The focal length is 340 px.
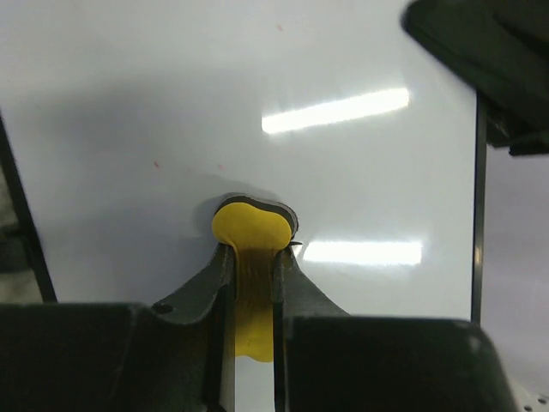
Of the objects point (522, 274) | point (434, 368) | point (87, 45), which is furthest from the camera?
point (522, 274)

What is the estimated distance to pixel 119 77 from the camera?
0.486 feet

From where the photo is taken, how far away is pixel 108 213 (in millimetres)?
156

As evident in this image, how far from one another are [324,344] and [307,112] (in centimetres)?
13.5

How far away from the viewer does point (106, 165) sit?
15.4 cm

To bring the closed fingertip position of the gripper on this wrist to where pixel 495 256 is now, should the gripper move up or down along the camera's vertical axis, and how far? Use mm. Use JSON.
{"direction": "down", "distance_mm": 66}

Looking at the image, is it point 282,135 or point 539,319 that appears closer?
point 282,135

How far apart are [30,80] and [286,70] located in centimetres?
11.1

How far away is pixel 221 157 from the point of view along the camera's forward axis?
15.7 cm

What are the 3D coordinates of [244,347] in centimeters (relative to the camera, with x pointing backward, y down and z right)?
(-13.2, 5.5, -1.2)

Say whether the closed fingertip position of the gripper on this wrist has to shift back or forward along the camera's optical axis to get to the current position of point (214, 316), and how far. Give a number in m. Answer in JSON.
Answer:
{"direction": "back", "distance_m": 0.068}

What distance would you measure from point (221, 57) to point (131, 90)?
4.3 cm

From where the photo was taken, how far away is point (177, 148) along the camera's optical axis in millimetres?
154

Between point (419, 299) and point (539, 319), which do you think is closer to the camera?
point (419, 299)

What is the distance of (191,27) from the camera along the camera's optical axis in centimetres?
14.6

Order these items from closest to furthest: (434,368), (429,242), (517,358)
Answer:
(434,368)
(429,242)
(517,358)

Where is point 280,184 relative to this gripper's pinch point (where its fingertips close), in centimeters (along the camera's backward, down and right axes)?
(-1.3, -2.9, 1.0)

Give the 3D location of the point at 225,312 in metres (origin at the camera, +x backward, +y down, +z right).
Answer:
(-0.093, 0.029, -0.013)

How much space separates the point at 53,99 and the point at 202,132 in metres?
0.07

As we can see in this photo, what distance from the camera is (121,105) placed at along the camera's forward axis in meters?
0.15

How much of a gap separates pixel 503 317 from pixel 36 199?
0.72 metres

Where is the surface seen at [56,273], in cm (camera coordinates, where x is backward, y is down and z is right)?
(-16.1, 3.2, -10.5)

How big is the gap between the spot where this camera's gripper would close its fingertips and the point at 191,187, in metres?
0.04

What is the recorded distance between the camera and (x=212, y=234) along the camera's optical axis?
6.36 inches

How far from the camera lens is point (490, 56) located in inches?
5.62

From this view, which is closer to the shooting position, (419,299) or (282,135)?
(282,135)

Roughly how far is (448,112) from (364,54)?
0.160 feet
